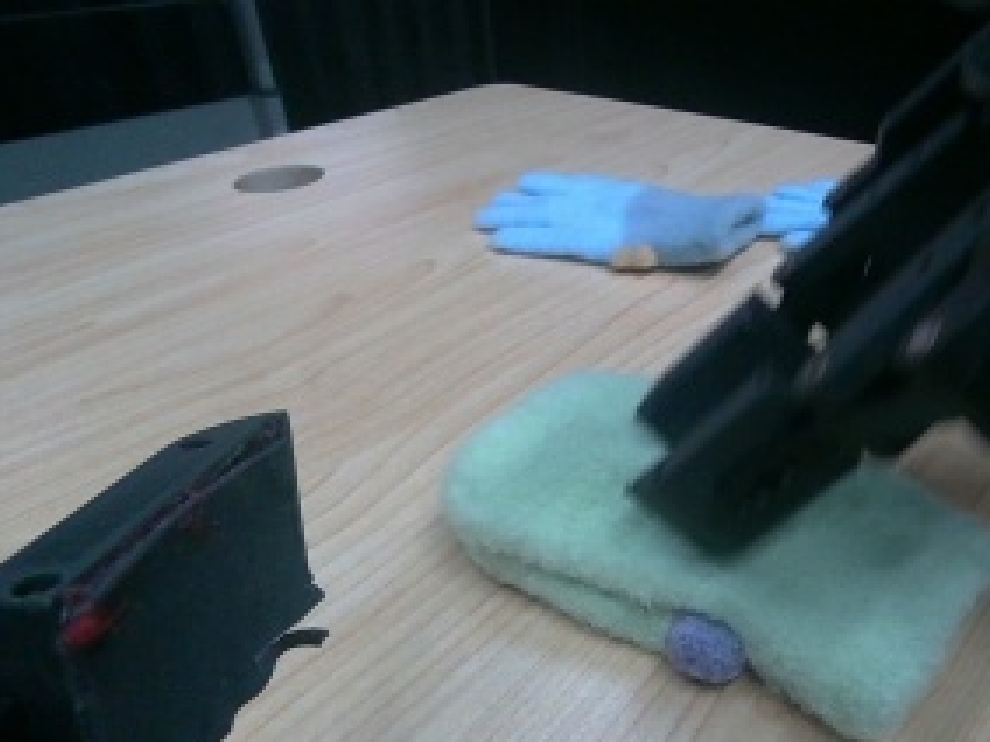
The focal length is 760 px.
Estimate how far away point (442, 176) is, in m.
0.422
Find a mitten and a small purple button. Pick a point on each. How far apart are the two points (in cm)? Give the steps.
Mitten: pixel (872, 614), depth ≈ 14.2 cm
Small purple button: pixel (708, 645), depth ≈ 14.5 cm
Offset in the image plane ≈ 3.1 cm
Depth offset = 14.5 − 14.2 = 0.3 cm
Total distance = √(offset in the image plane² + depth offset²) = √(3.1² + 0.3²) = 3.1 cm
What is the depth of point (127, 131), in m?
1.399
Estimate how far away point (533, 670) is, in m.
0.155
